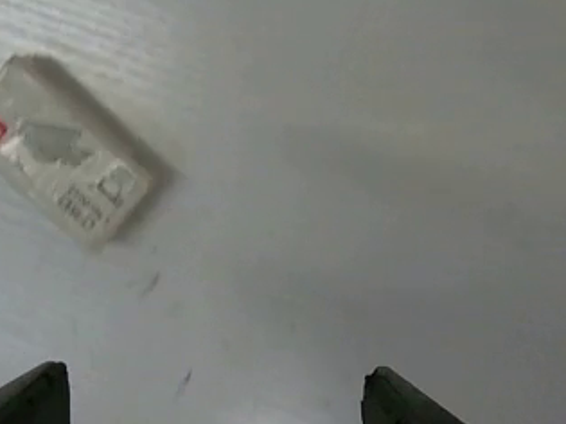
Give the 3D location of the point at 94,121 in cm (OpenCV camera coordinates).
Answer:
(-5.9, -2.8, 22.0)

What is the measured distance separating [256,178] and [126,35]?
58 mm

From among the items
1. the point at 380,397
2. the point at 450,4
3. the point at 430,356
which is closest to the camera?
the point at 380,397

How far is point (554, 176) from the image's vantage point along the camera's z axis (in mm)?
221

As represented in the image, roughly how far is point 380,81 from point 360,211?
4.0 centimetres

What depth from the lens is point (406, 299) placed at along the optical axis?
23.1cm

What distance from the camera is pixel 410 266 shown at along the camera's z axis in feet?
0.752

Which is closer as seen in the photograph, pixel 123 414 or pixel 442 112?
pixel 442 112

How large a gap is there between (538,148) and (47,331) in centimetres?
17.1

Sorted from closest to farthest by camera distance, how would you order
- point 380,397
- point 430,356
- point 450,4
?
point 380,397 < point 450,4 < point 430,356

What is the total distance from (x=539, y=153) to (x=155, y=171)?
118 millimetres

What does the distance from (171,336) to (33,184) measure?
68 mm

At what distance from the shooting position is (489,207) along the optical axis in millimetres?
224

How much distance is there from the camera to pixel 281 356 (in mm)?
238

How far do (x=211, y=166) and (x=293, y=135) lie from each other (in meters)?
0.028

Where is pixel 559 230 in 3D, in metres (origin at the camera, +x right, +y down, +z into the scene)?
(0.086, 0.006, 0.224)

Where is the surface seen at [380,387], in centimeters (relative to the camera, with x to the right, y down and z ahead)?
(1.8, 3.3, 13.1)

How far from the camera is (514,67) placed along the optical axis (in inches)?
8.46

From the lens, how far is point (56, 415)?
134 mm

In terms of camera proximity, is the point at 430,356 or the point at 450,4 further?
the point at 430,356

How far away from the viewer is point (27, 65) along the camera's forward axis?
210mm

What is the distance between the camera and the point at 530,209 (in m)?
0.223
